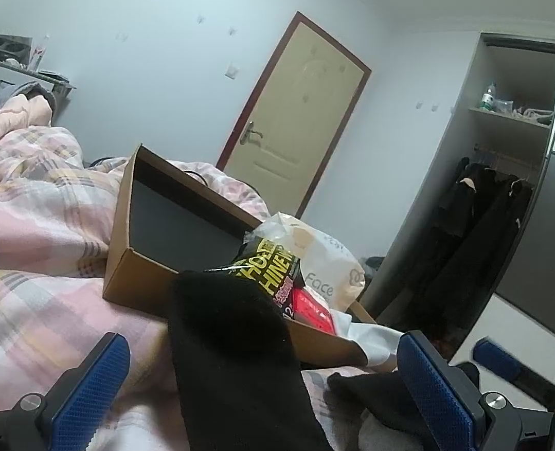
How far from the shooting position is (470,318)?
1059mm

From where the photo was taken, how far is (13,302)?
0.337 ft

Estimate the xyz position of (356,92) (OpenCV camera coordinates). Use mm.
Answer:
(683, -1139, 2506)

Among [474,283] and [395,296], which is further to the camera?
[395,296]

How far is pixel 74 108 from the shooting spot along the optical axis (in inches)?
61.98

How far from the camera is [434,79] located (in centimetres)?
198.2

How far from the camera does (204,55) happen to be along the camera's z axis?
186.3cm

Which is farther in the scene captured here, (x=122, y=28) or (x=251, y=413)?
(x=122, y=28)

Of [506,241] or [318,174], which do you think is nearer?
[506,241]

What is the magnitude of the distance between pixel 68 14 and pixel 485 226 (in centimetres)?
244.5

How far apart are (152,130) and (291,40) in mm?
1203

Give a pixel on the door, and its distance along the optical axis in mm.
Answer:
(291, 111), 2315 mm

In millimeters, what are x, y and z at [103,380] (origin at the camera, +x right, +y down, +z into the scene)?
(-55, 48, 81)

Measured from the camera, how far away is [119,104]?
1719 millimetres

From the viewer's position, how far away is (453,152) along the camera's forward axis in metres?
1.290

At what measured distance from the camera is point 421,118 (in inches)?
79.23

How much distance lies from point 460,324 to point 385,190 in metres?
1.208

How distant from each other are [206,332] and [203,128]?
2.117 metres
